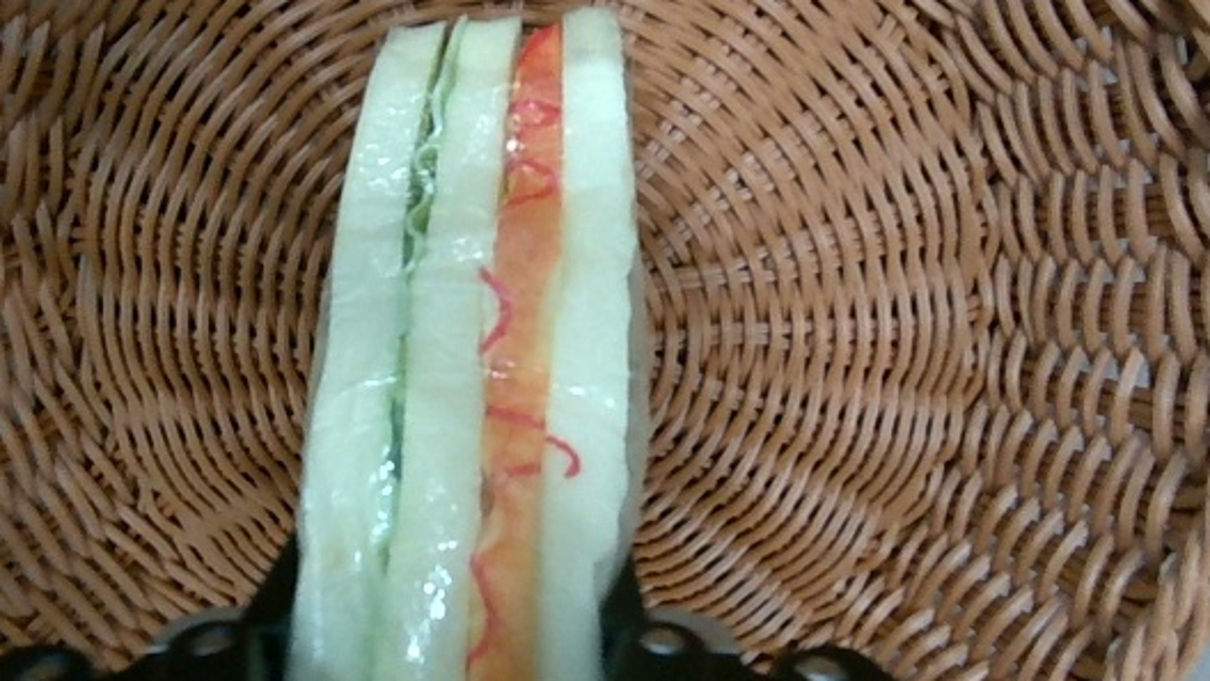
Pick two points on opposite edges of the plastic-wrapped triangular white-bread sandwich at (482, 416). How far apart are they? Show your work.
Real size ≈ 5.2 cm
Edge pixels: (312, 401), (645, 432)
Size in pixels = √((645 - 312)² + (432 - 401)²) = 334 px
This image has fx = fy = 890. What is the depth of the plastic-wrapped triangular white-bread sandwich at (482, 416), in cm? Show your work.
Depth = focal length · real size / size in pixels = 890 · 5.2 / 334 = 13.9 cm
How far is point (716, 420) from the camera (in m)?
0.211
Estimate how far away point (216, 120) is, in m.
0.198
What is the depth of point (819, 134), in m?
0.192
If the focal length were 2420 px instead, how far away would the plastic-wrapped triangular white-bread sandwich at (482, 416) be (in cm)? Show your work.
Depth = focal length · real size / size in pixels = 2420 · 5.2 / 334 = 37.7 cm
